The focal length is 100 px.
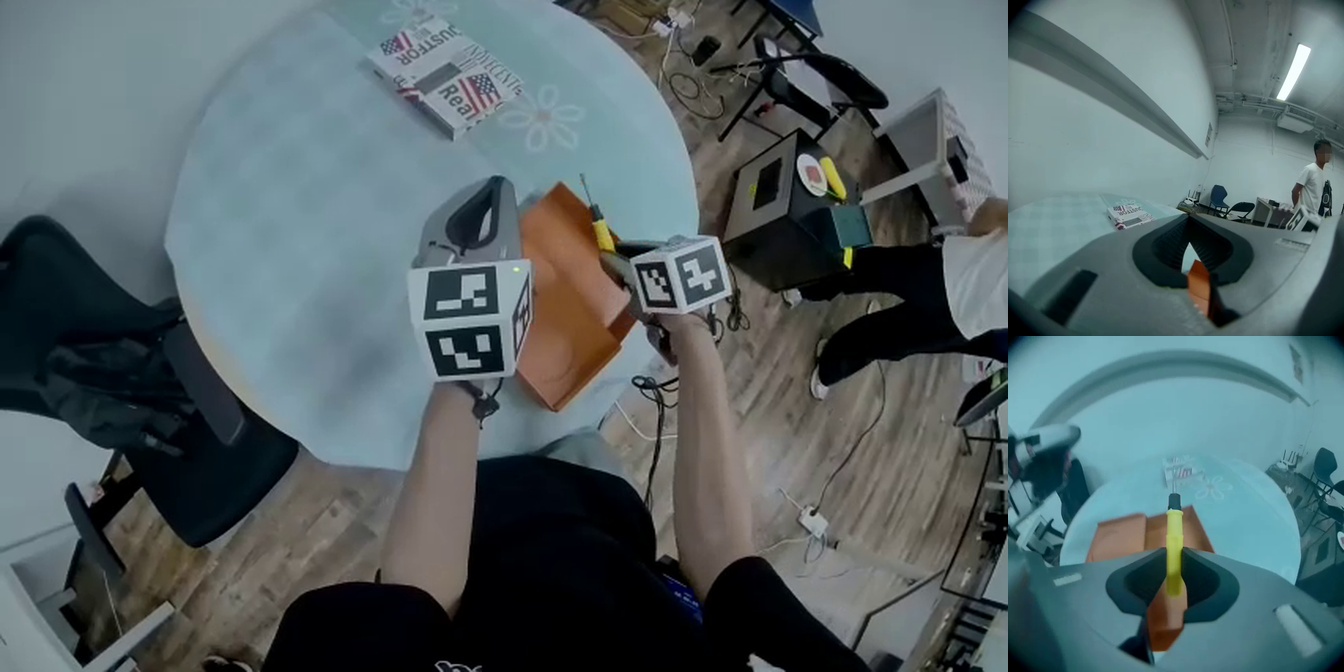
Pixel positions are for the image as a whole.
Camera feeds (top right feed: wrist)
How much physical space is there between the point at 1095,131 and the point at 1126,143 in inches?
10.39

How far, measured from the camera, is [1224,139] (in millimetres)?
2714

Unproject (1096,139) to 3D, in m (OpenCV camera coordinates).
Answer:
(-0.521, -0.183, 0.545)

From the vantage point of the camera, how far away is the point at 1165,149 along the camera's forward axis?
1204 millimetres

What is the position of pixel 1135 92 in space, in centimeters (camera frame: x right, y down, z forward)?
(-29.8, -53.6, 59.0)

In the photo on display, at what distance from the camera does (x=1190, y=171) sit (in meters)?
2.110

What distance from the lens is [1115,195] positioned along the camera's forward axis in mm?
667

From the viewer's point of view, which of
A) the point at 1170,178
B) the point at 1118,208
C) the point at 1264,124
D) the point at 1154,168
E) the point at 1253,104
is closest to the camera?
the point at 1118,208

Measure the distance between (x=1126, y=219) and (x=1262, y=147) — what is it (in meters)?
3.334

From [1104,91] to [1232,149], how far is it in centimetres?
298.0

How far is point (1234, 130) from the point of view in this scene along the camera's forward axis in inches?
102.48

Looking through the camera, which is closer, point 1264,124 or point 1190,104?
point 1190,104

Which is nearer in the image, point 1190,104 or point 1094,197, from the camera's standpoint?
point 1094,197

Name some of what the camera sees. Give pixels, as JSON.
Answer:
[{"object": "box", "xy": [1199, 288]}]

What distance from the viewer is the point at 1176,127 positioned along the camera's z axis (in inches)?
43.16

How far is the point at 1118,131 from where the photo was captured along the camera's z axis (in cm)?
66.8

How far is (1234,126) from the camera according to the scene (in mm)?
2607

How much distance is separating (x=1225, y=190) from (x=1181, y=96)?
237.7 cm
